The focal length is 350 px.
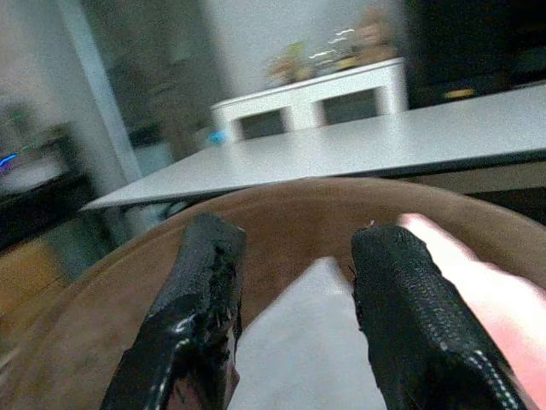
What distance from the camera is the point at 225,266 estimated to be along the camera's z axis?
0.071 m

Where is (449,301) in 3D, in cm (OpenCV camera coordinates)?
(3.2, 1.8, 6.3)

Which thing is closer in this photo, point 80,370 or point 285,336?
point 285,336

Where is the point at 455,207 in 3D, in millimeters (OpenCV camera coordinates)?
(249, 4, 477)

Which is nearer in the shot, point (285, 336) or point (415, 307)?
point (415, 307)

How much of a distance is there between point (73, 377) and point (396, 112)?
3.659 ft

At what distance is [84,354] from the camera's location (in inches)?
21.54

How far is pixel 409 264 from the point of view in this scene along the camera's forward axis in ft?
0.230

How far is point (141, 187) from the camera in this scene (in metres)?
1.003

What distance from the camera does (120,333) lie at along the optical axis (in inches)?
22.73

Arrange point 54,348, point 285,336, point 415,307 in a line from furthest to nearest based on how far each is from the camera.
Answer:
point 54,348 > point 285,336 > point 415,307

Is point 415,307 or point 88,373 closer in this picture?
point 415,307

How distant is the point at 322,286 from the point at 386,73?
983 mm

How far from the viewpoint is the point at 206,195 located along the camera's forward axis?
795 mm

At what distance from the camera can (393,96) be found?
3.793 feet

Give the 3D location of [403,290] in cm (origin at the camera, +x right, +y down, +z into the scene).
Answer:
(2.5, 1.7, 6.6)

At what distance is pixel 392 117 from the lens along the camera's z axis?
1101 millimetres

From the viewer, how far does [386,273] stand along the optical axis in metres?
0.072

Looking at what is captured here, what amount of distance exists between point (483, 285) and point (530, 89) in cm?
99.7

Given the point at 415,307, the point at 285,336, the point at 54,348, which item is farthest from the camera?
the point at 54,348

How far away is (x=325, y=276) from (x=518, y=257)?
216mm

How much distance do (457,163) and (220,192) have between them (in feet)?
1.559
